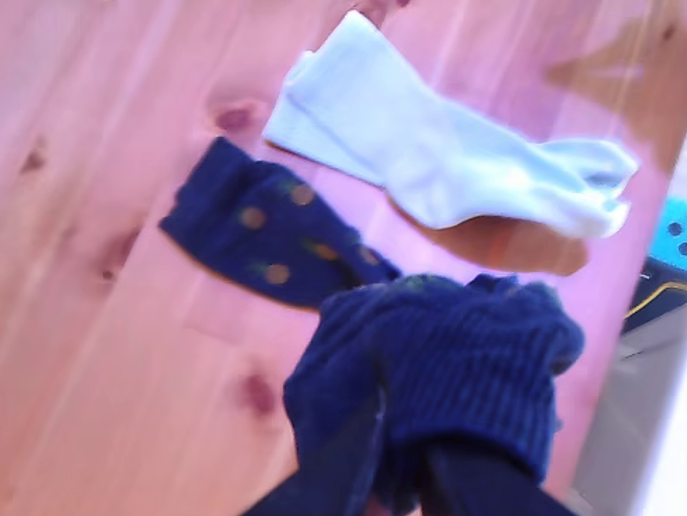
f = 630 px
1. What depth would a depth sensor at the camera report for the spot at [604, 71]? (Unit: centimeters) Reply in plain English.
Looking through the camera, the spot at [604, 71] is about 44.0 cm away.
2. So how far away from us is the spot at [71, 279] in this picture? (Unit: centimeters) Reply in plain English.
The range from the camera to the spot at [71, 279] is 43.2 cm.
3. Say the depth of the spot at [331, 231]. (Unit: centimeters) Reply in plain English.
The camera sees the spot at [331, 231] at a depth of 40.9 cm.
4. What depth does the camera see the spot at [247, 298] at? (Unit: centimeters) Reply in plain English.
The depth of the spot at [247, 298] is 42.3 cm.
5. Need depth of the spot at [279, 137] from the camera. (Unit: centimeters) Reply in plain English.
The spot at [279, 137] appears at a camera distance of 43.4 cm.
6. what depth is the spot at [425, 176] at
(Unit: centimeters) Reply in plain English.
The spot at [425, 176] has a depth from the camera of 39.9 cm.
